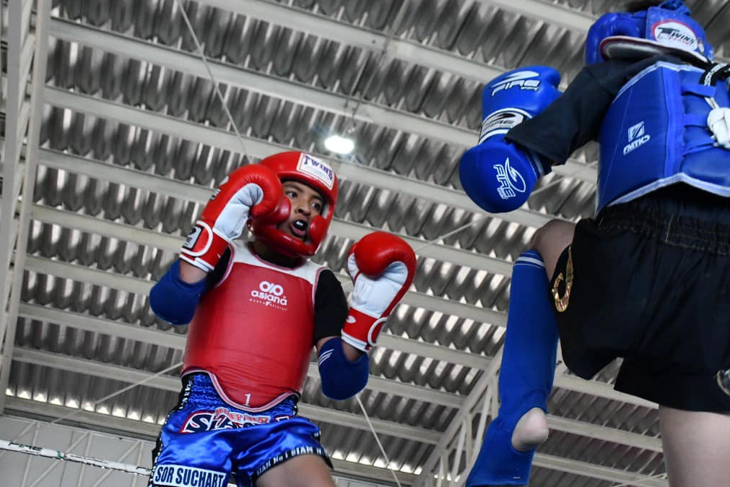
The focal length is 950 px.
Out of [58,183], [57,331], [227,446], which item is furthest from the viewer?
[57,331]

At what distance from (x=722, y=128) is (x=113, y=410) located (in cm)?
1122

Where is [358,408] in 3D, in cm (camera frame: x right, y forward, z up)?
(-8, 1163, -202)

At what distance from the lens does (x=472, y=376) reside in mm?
10985

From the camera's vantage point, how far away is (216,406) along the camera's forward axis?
7.81 feet

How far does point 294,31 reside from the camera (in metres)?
7.80

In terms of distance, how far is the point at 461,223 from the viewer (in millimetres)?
9230

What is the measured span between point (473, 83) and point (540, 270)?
6.42 meters

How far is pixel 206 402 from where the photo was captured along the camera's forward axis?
7.86ft

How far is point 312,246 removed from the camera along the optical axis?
268cm

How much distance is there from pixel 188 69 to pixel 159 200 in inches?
72.4

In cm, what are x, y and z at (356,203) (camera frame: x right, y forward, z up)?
(-8, 915, 38)

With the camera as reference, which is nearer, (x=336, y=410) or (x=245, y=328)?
(x=245, y=328)

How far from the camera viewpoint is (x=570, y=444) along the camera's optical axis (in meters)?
11.8

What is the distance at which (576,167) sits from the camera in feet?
26.4

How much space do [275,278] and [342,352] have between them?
284mm

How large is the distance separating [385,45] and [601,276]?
20.4 ft

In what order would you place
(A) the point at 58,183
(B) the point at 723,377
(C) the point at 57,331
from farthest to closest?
(C) the point at 57,331, (A) the point at 58,183, (B) the point at 723,377

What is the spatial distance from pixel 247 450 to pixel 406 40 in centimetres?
573

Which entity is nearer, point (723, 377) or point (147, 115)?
point (723, 377)

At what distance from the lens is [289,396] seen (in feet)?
8.09

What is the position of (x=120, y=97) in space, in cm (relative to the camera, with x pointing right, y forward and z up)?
(-209, 846, 125)

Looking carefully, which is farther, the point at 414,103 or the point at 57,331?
the point at 57,331
